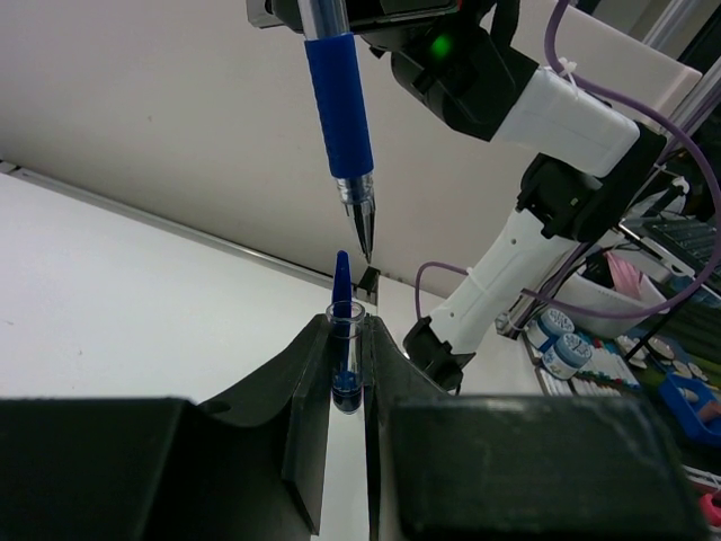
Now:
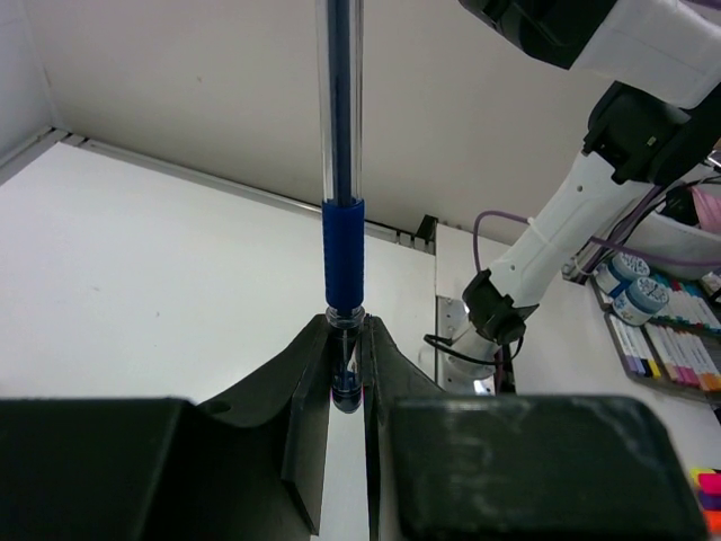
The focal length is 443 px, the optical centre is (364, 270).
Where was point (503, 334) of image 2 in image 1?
[441, 380]
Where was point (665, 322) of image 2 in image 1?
[589, 377]
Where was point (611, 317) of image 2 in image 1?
[541, 370]
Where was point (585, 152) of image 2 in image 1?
[518, 209]
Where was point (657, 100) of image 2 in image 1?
[574, 169]
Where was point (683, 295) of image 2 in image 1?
[603, 352]
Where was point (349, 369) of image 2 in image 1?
moved
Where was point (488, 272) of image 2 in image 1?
[428, 319]
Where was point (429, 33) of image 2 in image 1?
[379, 97]
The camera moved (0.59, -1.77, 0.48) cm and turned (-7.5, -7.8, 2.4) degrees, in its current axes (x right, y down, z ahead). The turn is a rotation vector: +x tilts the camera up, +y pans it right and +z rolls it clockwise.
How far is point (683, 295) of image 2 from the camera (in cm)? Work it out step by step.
Same point in image 1: (603, 352)
Lens distortion: small
Corrected for the turn = (603, 352) rotated by (7.5, 7.8, -2.4) degrees = (686, 286)
Parallax in y = 286 - 295 = -9 px, too small to triangulate
Estimated depth ~ 91.9 cm
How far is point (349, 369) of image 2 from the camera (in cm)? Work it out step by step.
Same point in image 1: it moved, so can't triangulate
Estimated depth ~ 13.1 cm
